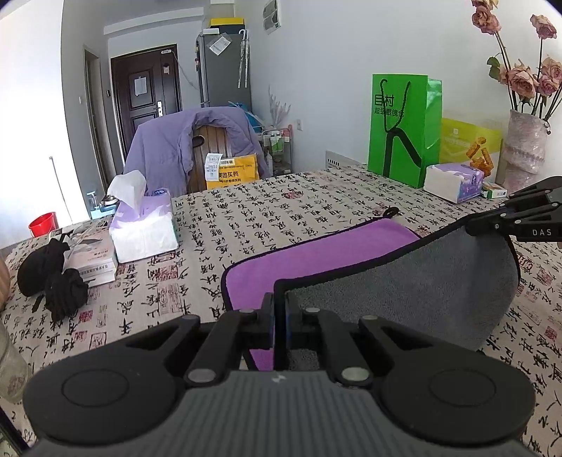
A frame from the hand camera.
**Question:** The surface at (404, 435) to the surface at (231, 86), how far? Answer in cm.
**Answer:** 319.9

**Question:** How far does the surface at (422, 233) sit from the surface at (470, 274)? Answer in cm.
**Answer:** 18.9

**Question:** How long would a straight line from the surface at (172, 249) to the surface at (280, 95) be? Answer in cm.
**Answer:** 209.7

